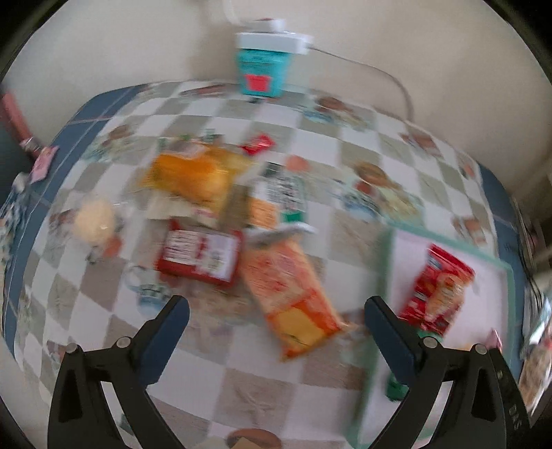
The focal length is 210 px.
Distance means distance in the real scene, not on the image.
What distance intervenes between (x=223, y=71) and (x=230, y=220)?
359mm

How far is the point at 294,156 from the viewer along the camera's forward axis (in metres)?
0.259

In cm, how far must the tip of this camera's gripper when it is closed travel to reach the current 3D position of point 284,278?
3.7

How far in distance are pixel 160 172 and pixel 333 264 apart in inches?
7.64

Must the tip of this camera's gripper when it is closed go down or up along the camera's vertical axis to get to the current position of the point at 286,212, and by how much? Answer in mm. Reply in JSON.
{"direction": "up", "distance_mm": 57}

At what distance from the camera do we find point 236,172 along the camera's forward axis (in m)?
0.190

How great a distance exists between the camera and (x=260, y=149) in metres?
0.248

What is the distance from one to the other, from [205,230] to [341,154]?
205 millimetres

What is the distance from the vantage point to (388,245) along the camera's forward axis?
192mm

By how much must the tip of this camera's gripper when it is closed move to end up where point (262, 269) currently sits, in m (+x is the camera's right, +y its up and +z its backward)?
(-0.011, 0.008, -0.045)

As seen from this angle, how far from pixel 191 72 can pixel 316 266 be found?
477 millimetres

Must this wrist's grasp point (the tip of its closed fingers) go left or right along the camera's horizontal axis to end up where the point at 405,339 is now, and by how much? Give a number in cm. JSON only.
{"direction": "right", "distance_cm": 5.3}

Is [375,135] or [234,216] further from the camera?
[375,135]

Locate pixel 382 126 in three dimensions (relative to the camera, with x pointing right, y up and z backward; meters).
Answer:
(0.194, 0.201, -0.310)

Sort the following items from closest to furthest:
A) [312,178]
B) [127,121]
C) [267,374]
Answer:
[267,374]
[312,178]
[127,121]

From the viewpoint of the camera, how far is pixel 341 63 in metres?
0.279

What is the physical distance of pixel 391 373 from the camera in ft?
0.515

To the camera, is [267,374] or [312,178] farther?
[312,178]

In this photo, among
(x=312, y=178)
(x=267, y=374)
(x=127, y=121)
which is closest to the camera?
(x=267, y=374)

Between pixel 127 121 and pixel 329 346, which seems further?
pixel 127 121

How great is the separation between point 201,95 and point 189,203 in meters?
0.272

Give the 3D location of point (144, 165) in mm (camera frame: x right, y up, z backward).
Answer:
(-183, 101, -245)

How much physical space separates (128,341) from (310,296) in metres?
0.128

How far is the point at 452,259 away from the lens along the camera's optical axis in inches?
6.28

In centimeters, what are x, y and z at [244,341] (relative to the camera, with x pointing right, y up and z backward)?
(-2.7, -9.2, -17.1)

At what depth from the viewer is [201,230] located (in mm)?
203

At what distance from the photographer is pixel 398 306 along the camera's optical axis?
18.6 centimetres
